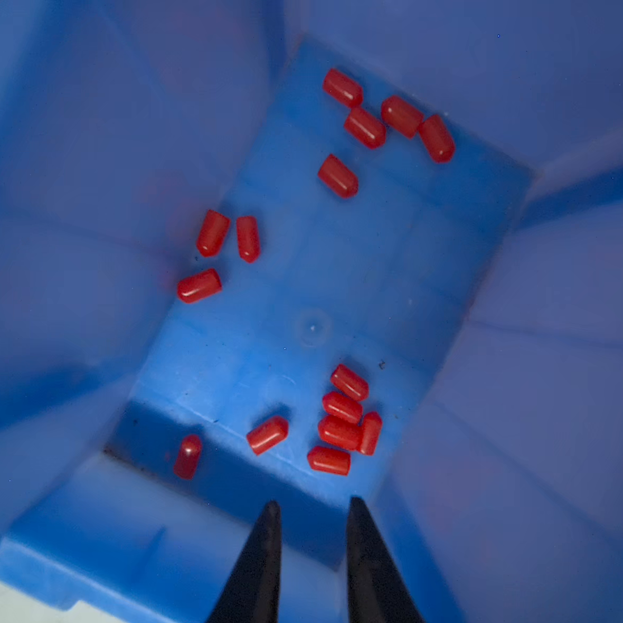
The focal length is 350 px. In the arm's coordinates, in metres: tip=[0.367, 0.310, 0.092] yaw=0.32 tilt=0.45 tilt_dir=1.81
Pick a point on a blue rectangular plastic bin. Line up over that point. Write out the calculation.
Blue rectangular plastic bin: pixel (606, 122)
Spot straight below the gripper: (314, 426)
Offset right in the picture ≈ 0.096 m
Offset up in the picture ≈ 0.112 m
Picture right, in the arm's axes = (cos(yaw), sin(yaw)) = (cos(0.32), sin(0.32)) = (0.949, 0.315)
Picture up, in the arm's axes = (-sin(yaw), cos(yaw)) = (-0.315, 0.949)
Move = offset right × picture right + offset up × picture up = 0.096 × (0.949, 0.315) + 0.112 × (-0.315, 0.949) = (0.056, 0.137) m
Target = tip + move = (0.367, 0.310) + (0.056, 0.137) = (0.423, 0.447) m
Distance to move = √(0.056² + 0.137²) = 0.148 m
Lined up before the move (within 0.02 m)? 0.148 ≥ 0.02, so no
